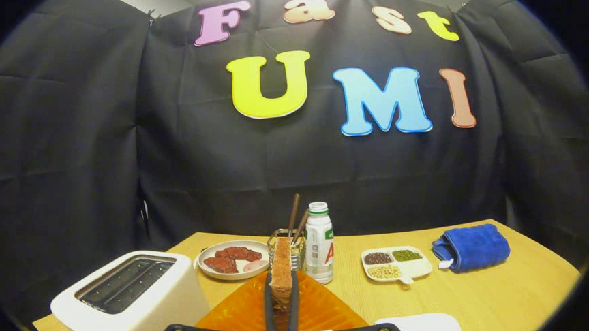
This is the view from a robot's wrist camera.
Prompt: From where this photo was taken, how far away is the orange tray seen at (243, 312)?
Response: I'd say 8.0 centimeters.

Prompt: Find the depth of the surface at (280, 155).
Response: Maybe 78.2 centimeters.

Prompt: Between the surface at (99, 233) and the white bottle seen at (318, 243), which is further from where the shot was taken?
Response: It's the surface at (99, 233).

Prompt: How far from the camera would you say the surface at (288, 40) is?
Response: It's 79.2 centimeters away.

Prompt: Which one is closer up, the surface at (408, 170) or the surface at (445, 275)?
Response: Looks like the surface at (445, 275).

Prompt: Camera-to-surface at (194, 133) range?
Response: Maybe 80.3 centimeters.

